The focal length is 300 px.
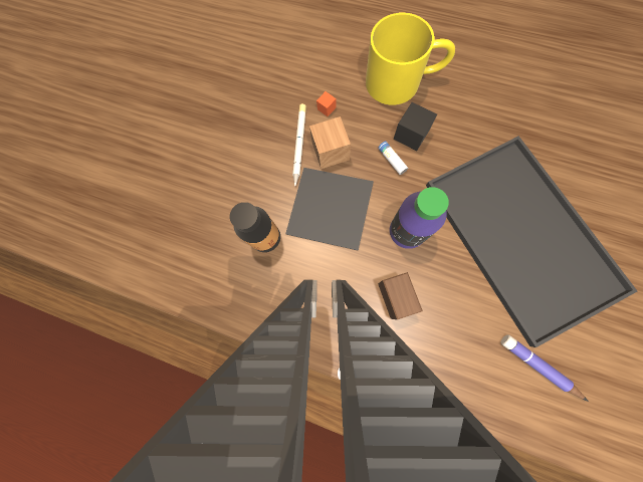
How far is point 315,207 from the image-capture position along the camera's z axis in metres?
0.42

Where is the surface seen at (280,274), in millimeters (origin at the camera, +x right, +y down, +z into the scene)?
(-54, 45, 401)

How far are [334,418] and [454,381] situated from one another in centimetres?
80.5

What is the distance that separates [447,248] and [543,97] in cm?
26.9

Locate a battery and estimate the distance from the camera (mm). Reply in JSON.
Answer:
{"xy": [393, 158], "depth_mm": 415}

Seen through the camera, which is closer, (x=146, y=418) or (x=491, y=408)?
(x=491, y=408)

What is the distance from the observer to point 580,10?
18.40 inches

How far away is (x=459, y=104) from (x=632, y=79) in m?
0.25

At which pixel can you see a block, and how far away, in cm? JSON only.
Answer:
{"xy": [400, 296], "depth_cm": 34.1}

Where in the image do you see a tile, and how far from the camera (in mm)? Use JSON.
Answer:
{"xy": [330, 208], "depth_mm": 416}

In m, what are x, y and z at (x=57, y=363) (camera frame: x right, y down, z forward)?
(-0.709, 0.328, 0.816)

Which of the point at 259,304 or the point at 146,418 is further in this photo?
the point at 146,418

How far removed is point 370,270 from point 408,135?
18.9cm

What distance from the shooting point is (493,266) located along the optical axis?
1.264 feet

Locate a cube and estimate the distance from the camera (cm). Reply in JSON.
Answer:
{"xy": [414, 126], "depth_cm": 39.7}

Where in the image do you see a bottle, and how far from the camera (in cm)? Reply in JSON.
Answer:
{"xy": [419, 217], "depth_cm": 31.0}

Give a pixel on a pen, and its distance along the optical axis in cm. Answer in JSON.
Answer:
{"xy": [298, 143], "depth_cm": 43.2}

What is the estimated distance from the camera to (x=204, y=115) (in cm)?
46.3

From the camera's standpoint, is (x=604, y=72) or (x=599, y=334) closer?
(x=599, y=334)

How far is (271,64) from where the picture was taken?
1.566 ft

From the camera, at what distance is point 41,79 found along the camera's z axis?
49.6 centimetres

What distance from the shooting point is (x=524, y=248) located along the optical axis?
388 millimetres

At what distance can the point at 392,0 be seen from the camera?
0.49 metres
